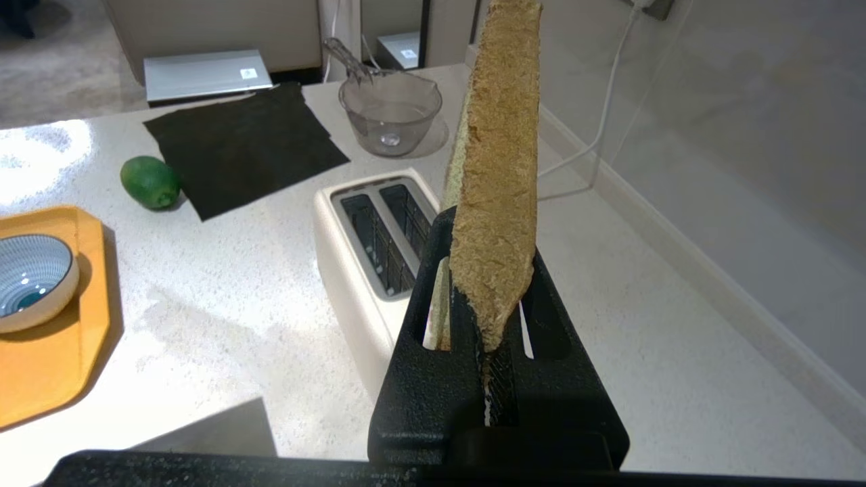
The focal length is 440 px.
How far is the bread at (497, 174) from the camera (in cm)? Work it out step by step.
Physical span ≈ 1.6 cm
Edges: (463, 172), (536, 177)
Span in pixels = √((536 − 463)² + (177 − 172)²) = 73 px
Distance from the camera = focal length × physical span / span in pixels = 440 × 1.6 / 73 = 9.6 cm
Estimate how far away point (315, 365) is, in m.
0.496
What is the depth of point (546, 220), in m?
0.697
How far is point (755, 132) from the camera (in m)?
0.521
